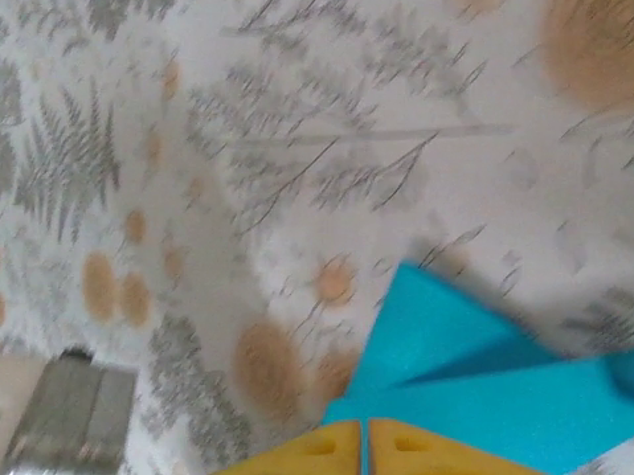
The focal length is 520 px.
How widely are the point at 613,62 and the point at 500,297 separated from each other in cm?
6.7

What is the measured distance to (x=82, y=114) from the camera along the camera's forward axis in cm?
31.7

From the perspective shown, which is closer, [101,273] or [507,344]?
[507,344]

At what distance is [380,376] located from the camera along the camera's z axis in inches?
6.42

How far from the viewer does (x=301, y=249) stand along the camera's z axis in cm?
19.7

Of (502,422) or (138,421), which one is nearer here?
(502,422)

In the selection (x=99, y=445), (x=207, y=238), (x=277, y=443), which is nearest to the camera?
(x=99, y=445)

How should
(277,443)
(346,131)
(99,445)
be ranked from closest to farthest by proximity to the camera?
(99,445) → (346,131) → (277,443)

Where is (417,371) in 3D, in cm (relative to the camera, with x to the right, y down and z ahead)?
(3.0, 4.0, 15.3)

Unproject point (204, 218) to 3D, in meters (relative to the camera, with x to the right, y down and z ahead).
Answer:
(-0.050, -0.008, 0.238)

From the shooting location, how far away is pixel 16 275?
40.1 centimetres

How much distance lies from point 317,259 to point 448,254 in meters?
0.05

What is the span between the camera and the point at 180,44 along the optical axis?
0.24m

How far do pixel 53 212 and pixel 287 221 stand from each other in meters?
0.22

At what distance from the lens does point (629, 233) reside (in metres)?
0.12

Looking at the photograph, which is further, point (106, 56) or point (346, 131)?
point (106, 56)

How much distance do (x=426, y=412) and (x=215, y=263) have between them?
12.2cm

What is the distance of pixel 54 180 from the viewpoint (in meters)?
0.35

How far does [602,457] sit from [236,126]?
0.18 m

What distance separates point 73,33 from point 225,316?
209 mm

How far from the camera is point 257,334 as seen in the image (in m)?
0.22

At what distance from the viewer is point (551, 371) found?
0.393ft

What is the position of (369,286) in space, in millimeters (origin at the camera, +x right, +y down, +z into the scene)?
(18, 17, 175)
